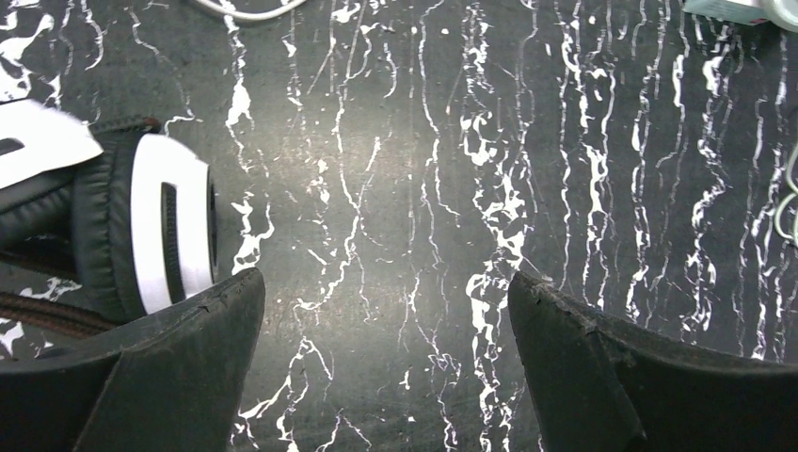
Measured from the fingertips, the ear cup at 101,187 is 0.126 m away.
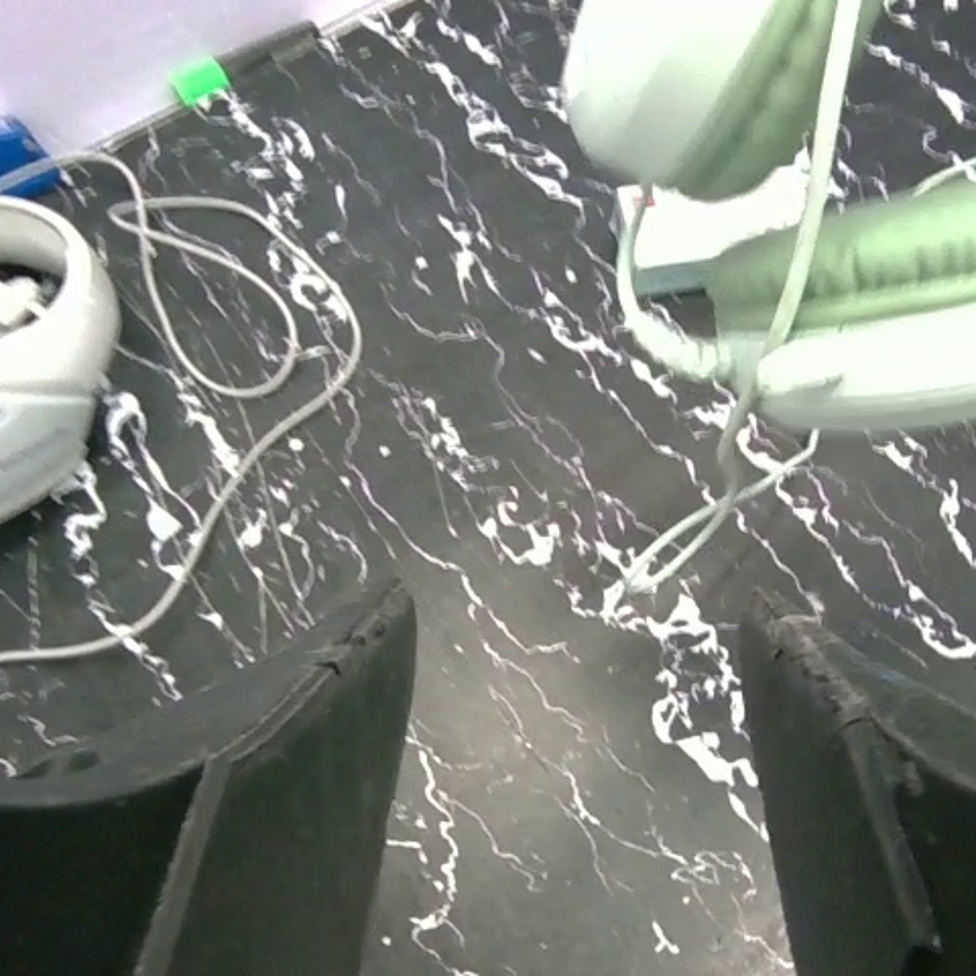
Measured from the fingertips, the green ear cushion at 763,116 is 0.103 m away.
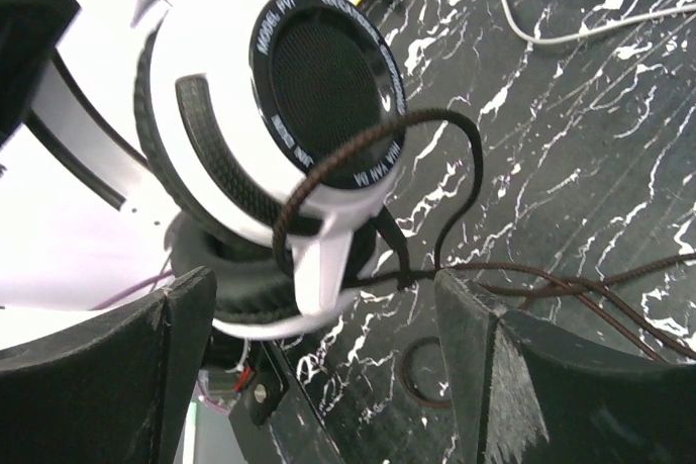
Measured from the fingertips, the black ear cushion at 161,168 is 0.062 m away.
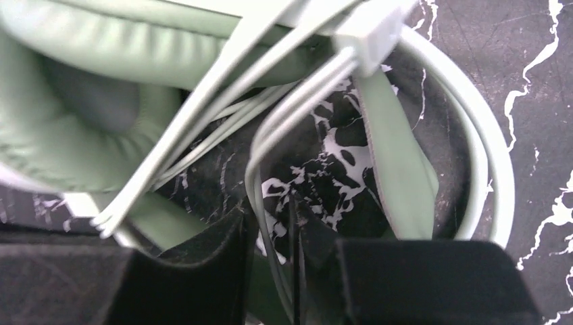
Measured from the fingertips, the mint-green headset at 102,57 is 0.098 m away.
